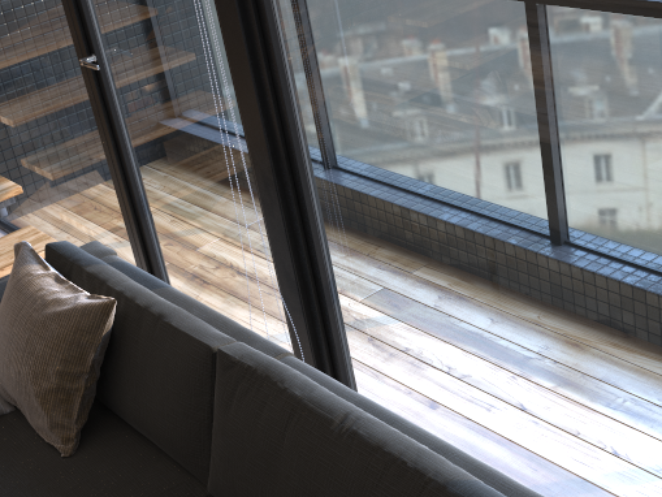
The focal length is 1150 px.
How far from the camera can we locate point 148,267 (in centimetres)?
406

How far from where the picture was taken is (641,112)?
1989mm

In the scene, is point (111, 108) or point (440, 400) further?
point (111, 108)

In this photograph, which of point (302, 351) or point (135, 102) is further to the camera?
point (135, 102)

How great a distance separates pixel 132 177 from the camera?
389cm

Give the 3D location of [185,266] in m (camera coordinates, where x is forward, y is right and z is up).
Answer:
(3.86, -0.49, -0.06)

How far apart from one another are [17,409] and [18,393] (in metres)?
0.17

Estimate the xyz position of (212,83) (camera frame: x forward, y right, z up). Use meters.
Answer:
(3.19, -0.33, 0.46)

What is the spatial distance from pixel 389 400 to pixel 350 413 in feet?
2.89

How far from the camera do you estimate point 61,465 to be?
2823mm

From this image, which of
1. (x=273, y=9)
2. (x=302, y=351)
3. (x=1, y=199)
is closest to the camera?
(x=273, y=9)

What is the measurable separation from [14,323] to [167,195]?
91cm

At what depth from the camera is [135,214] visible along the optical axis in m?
3.97

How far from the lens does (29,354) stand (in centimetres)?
289

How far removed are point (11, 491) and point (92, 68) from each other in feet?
4.73

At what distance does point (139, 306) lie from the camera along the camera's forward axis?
2827 millimetres

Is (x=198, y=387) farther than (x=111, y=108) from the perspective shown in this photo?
No

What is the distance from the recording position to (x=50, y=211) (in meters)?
4.70

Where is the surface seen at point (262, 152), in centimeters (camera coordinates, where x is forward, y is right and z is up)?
(301, -18, 25)

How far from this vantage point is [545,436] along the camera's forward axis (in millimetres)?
2609

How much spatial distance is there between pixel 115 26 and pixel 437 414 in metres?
1.56

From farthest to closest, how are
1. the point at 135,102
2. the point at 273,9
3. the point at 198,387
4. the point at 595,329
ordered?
the point at 135,102, the point at 273,9, the point at 198,387, the point at 595,329

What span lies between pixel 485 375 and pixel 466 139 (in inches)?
23.9
